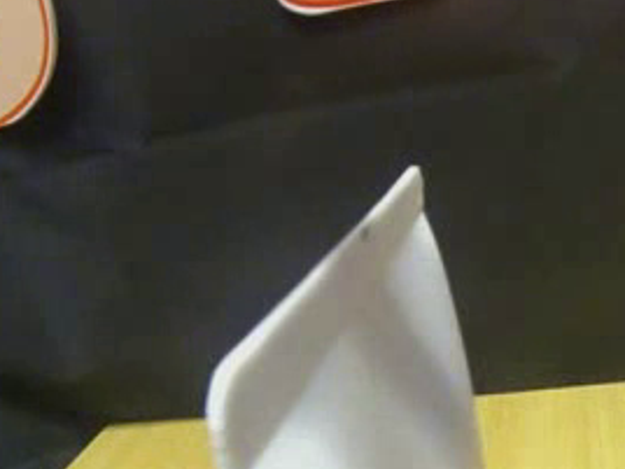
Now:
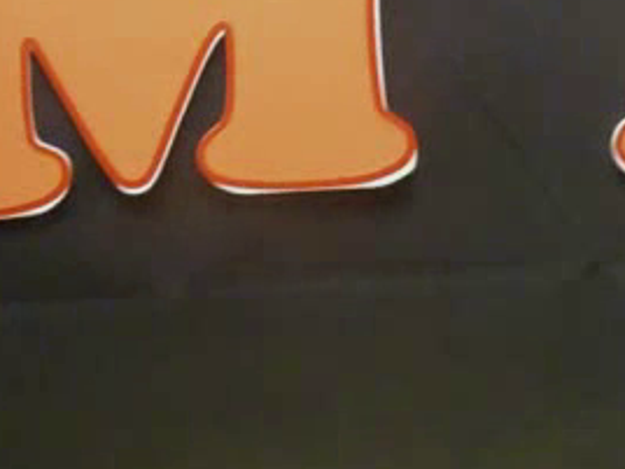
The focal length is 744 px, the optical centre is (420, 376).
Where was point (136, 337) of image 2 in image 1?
[531, 123]
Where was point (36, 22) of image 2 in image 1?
out of view
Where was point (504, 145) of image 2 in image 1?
out of view
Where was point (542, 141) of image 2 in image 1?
out of view
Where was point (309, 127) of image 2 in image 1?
out of view
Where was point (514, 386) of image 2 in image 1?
out of view
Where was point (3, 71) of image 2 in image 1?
out of view
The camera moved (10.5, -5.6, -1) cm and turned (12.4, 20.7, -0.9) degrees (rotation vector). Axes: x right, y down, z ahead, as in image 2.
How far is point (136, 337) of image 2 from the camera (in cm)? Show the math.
In image 1: (531, 123)
Lens distortion: too large to triangulate
Depth by eye ≈ 51.6 cm
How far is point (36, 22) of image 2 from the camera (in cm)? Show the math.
In image 1: out of view, so can't triangulate
Depth by eye ≈ 40.5 cm
